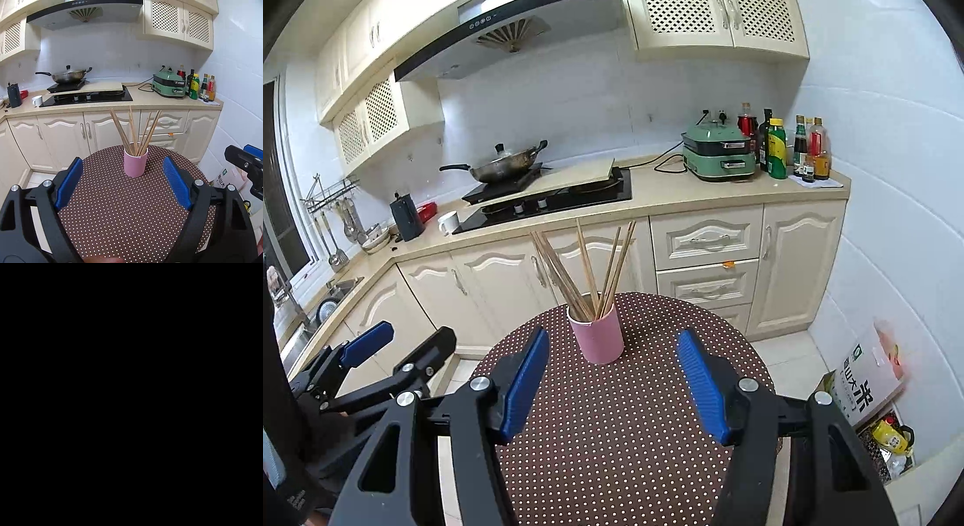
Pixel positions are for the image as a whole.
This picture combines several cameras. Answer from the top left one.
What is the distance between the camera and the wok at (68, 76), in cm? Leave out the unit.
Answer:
82.1
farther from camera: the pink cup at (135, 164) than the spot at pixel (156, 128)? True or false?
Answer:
false
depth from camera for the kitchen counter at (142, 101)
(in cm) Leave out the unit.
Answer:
89.6
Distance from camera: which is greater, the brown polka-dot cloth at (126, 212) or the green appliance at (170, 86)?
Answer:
green appliance
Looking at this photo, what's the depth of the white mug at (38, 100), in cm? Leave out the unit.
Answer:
77.7
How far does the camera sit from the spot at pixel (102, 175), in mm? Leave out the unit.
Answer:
444
